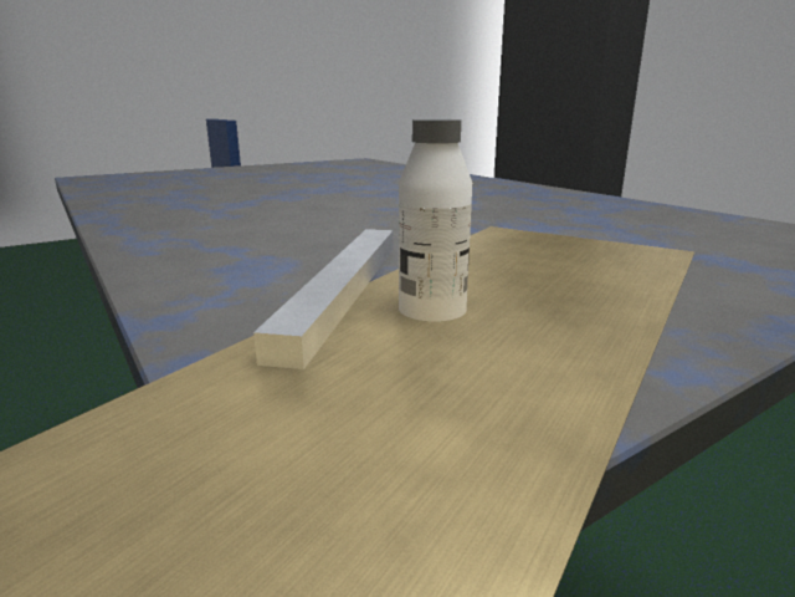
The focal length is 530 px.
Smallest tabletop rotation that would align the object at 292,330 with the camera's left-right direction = 79 deg
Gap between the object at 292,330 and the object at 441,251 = 33 millimeters
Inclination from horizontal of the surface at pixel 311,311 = 1 deg
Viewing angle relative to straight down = 70 deg
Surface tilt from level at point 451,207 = 89 deg
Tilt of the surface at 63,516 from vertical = 90 deg
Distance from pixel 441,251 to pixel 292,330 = 105 millimeters
